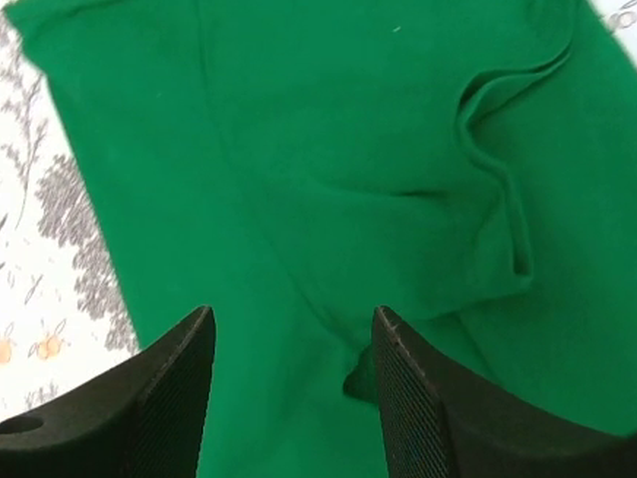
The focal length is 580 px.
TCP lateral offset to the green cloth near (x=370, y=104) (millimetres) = right: 32
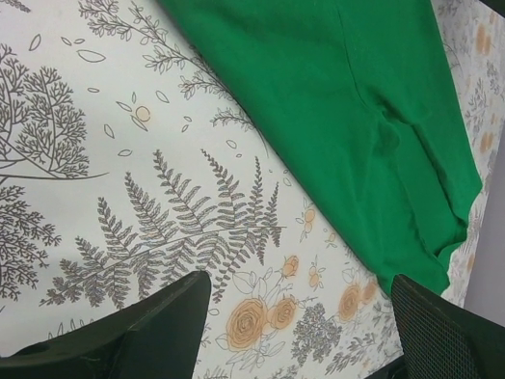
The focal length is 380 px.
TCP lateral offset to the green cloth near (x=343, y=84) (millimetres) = right: 33
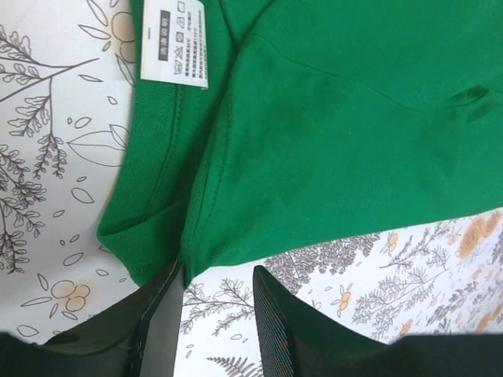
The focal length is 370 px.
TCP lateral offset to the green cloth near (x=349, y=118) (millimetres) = right: 70
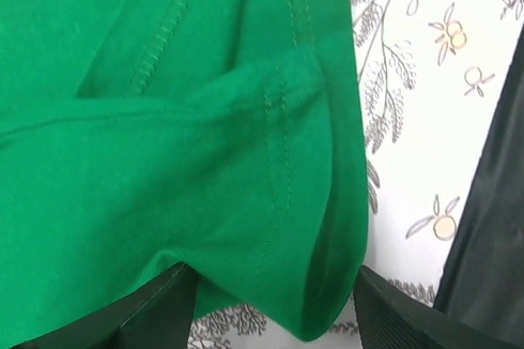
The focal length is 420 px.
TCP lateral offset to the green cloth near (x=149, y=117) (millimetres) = left: 39
